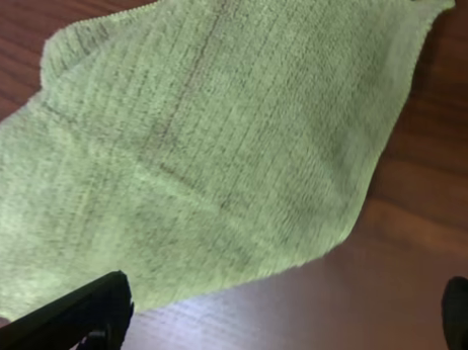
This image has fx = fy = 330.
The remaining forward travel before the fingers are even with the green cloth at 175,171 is 11.7 centimeters.
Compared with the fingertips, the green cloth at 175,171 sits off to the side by 6.8 centimeters left.
